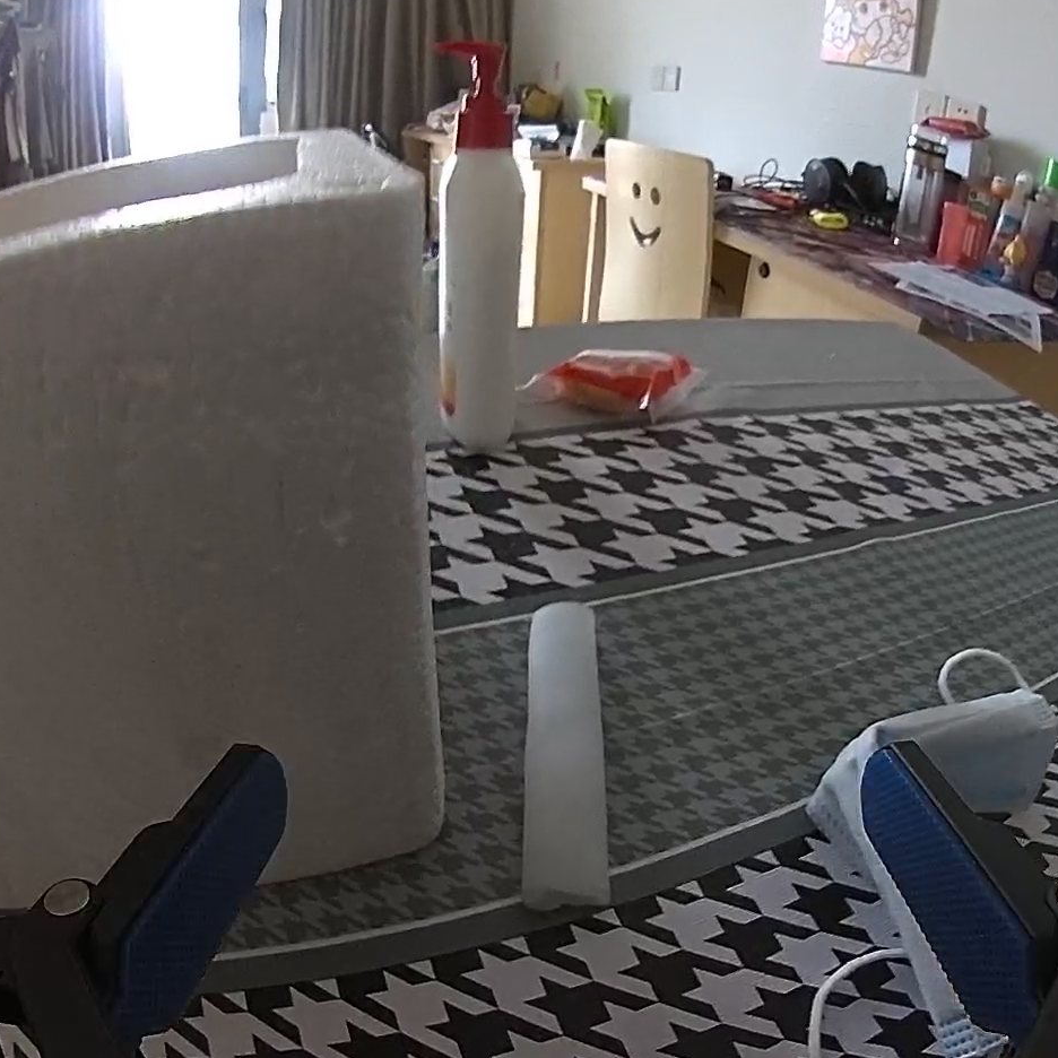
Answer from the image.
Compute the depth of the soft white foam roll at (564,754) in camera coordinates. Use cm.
19.3 centimeters, roughly.
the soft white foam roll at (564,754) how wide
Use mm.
Probably around 23 millimeters.
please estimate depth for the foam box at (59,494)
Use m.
0.080 meters or so.
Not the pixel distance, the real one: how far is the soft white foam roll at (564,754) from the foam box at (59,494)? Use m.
Roughly 0.150 meters.
